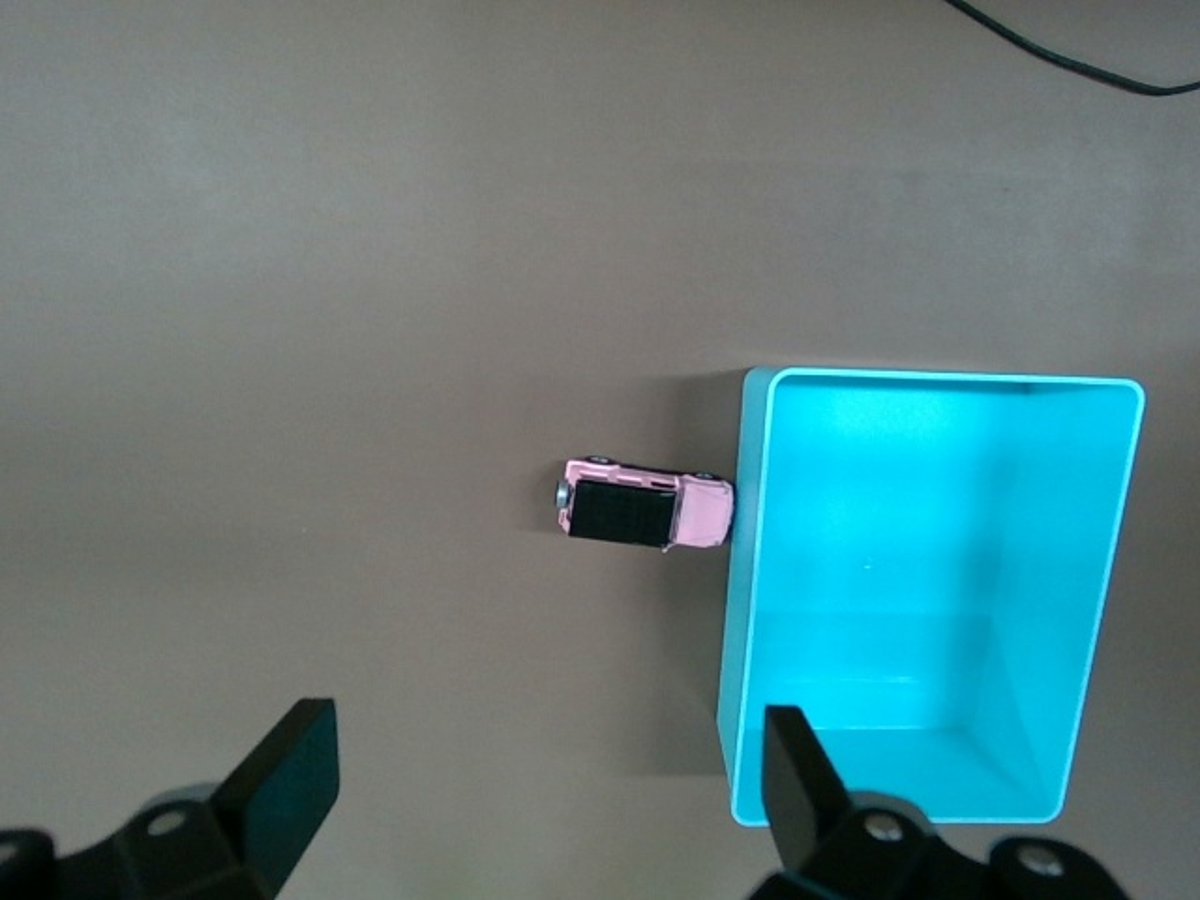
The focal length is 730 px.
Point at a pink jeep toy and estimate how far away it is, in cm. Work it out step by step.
Location: (610, 501)
Endpoints: (558, 491), (730, 518)
Size in the image = √((730 - 558)² + (518 - 491)²) = 174 px
Actual size ≈ 12.8 cm
Depth = focal length · actual size / size in the image = 730 · 12.8 / 174 = 53.7 cm
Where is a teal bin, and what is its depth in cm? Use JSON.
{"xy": [927, 525], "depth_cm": 57.1}
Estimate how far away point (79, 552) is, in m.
0.535
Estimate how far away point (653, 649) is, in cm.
58.1
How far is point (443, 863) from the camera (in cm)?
61.1
